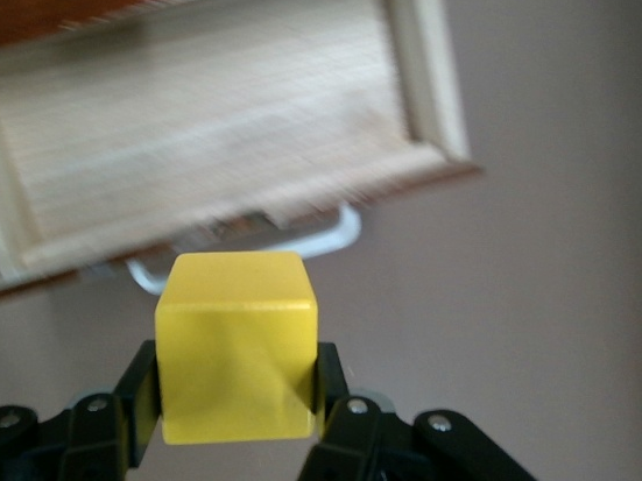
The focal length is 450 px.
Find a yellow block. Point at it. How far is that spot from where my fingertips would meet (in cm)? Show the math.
Where the fingertips would meet: at (242, 367), depth ≈ 16.4 cm
Yellow block: at (237, 312), depth ≈ 13.7 cm
Ahead = object depth - fingertip depth = 13.7 - 16.4 = -2.7 cm
Right of the fingertips ≈ 0.0 cm
Down from the fingertips ≈ -2.7 cm
Straight-line distance = √(ahead² + right² + down²) = √((-2.7)² + 0.0² + (-2.7)²) = 3.8 cm
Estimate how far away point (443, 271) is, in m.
0.504
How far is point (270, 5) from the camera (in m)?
0.337
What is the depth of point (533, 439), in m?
0.539
